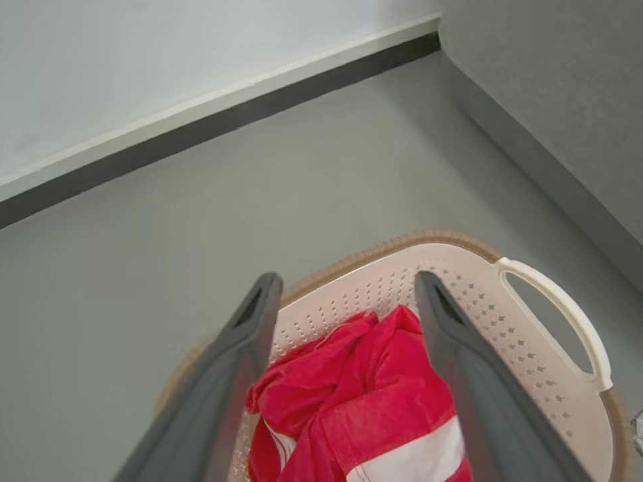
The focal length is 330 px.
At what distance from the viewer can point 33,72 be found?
1.220 feet

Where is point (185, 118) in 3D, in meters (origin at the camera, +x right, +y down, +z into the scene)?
(-0.198, -0.178, 0.494)

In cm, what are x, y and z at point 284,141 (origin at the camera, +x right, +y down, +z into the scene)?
(-5.9, -16.1, 54.2)

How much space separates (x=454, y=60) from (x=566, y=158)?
0.648 feet

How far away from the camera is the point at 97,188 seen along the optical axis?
0.512m

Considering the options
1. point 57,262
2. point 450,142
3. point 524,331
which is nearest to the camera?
point 524,331

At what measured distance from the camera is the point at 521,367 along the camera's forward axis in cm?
26.6

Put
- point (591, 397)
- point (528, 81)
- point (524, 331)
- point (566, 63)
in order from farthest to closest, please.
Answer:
point (528, 81) > point (566, 63) > point (524, 331) > point (591, 397)

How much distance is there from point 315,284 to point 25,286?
1.416 ft

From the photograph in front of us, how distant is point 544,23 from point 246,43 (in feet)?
1.179

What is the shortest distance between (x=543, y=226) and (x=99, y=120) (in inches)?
24.64

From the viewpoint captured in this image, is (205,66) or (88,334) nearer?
(88,334)

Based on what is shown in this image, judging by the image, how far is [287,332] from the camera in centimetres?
29.1

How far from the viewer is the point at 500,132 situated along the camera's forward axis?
421 mm

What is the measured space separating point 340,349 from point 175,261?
264 mm

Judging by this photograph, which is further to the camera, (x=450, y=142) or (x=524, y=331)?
(x=450, y=142)

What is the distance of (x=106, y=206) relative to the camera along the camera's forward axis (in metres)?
0.497

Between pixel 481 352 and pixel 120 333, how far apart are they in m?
0.450

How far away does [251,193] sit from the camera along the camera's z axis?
497 millimetres

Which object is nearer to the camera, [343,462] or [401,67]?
[343,462]

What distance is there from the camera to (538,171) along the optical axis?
1.296 feet

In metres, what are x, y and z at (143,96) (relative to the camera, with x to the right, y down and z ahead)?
(-0.238, -0.192, 0.452)

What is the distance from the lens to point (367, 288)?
0.998ft
